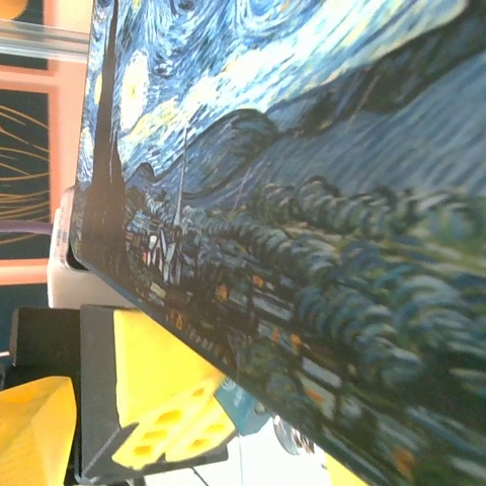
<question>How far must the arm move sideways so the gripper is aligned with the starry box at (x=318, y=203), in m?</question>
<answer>right: 0.018</answer>
